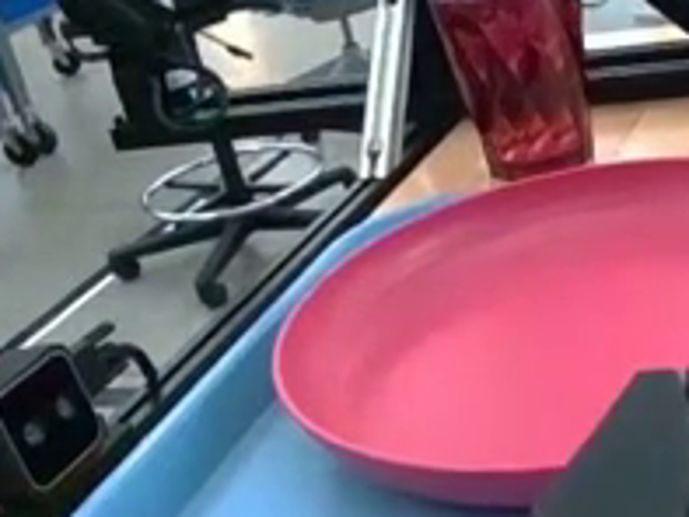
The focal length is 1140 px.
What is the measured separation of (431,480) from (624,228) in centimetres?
21.2

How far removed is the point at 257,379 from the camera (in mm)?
496

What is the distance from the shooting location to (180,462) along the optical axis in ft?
1.462

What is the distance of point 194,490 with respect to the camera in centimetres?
44.5

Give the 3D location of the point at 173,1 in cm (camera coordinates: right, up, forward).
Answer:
(-12.7, 20.0, 92.7)

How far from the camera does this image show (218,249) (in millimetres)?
3418

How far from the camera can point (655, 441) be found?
0.274ft

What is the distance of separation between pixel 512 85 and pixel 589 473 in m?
0.602

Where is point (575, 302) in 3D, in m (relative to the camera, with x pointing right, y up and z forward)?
(0.103, -0.019, 0.495)

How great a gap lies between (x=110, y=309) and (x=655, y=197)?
9.004 feet

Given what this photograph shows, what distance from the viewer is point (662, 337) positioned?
44.6 cm

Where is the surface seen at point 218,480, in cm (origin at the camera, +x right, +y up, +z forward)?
(-4.5, -8.4, 44.9)

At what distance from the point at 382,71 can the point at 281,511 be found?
1.427 feet

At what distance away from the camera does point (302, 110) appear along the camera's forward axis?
91.0 cm

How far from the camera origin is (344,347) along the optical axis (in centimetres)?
48.8

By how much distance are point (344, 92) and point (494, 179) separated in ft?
0.759

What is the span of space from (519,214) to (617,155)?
14.9 centimetres

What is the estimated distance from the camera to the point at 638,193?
541mm
